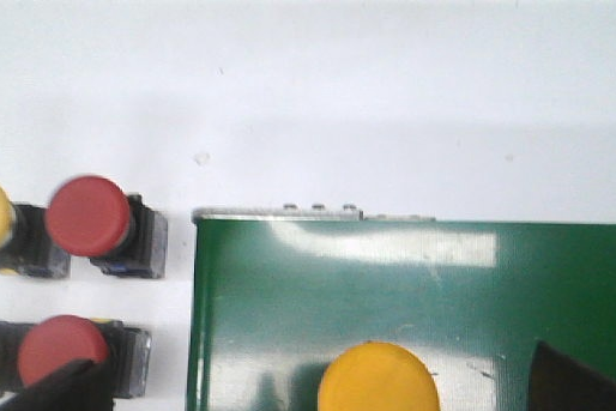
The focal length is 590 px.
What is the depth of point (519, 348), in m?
0.253
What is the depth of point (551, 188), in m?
0.331
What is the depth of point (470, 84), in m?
0.348
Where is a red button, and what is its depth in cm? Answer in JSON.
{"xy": [88, 216], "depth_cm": 27.2}
